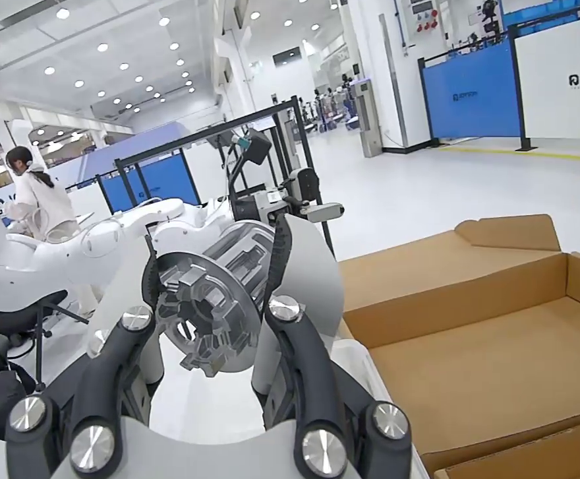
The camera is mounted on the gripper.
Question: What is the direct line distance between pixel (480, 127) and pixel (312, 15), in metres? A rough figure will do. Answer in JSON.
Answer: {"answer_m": 3.59}

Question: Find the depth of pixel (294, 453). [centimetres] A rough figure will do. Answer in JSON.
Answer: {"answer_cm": 6}

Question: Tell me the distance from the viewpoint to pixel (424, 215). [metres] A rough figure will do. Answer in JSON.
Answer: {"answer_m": 2.65}

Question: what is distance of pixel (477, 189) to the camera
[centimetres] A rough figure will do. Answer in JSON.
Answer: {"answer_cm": 288}

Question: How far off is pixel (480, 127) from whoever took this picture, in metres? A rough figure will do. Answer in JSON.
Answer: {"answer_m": 3.98}

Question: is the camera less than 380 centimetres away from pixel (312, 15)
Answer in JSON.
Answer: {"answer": false}

